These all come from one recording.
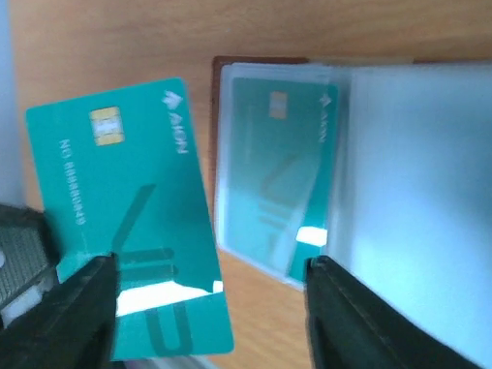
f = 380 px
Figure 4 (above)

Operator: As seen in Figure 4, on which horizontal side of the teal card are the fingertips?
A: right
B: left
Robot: A
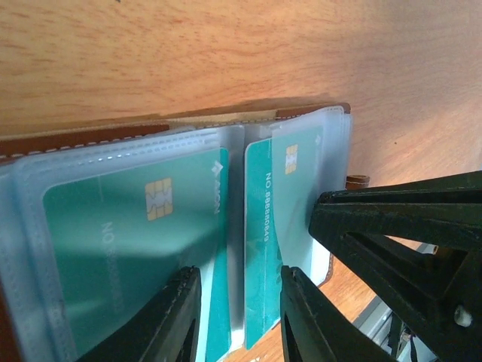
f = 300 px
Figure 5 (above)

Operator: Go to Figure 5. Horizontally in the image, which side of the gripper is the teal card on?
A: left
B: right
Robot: A
